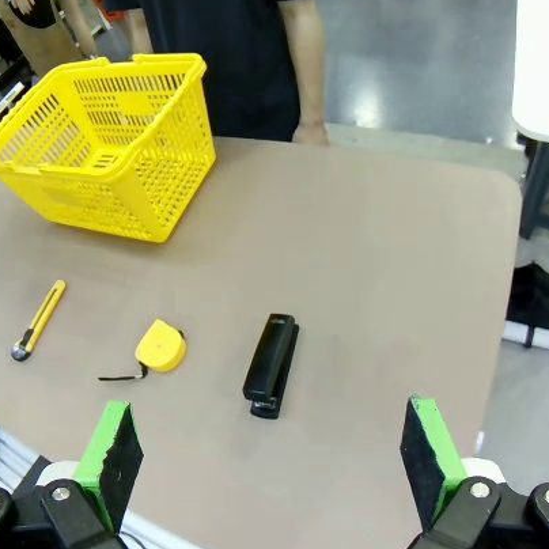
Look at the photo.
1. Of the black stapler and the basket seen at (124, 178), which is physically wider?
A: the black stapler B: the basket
B
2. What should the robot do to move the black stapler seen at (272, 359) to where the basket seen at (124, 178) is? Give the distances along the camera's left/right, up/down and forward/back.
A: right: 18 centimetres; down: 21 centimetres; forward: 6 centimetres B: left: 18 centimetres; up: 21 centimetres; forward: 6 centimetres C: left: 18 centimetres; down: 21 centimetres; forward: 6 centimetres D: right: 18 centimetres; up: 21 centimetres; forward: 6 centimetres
B
